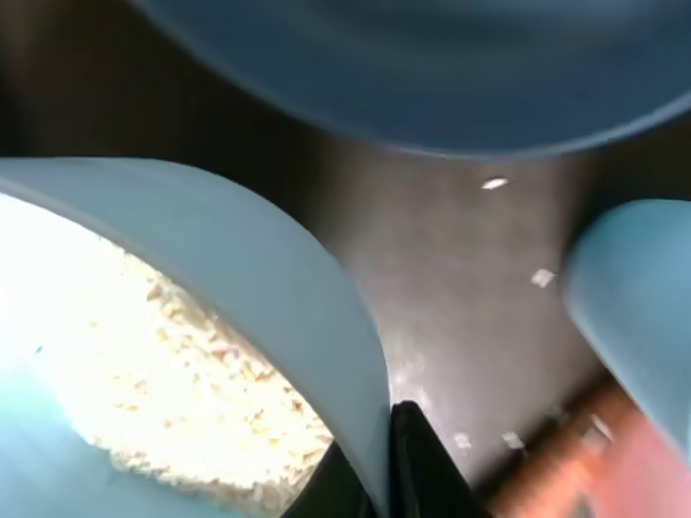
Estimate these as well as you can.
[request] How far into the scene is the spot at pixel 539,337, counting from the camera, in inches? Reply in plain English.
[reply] 7.0 inches or so.
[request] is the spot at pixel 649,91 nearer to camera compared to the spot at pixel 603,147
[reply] yep
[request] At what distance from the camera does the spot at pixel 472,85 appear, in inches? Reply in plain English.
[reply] Roughly 5.1 inches.
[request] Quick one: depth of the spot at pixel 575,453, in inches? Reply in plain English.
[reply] The depth is 6.9 inches.
